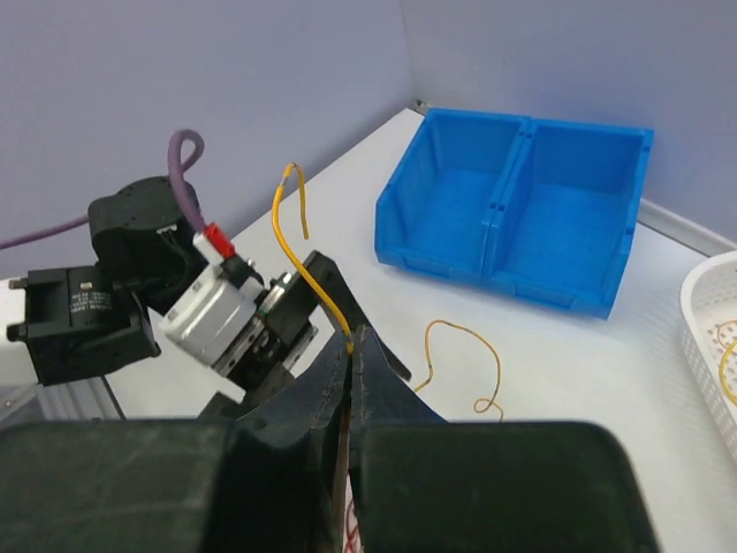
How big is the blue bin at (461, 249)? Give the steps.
True size ≈ 30.3 cm
Opposite edges: (390, 177), (635, 226)
Size in pixels = √((635 − 390)² + (226 − 177)²) = 250 px
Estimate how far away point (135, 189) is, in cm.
30.9
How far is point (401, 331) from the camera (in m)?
0.61
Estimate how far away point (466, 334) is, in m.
0.59
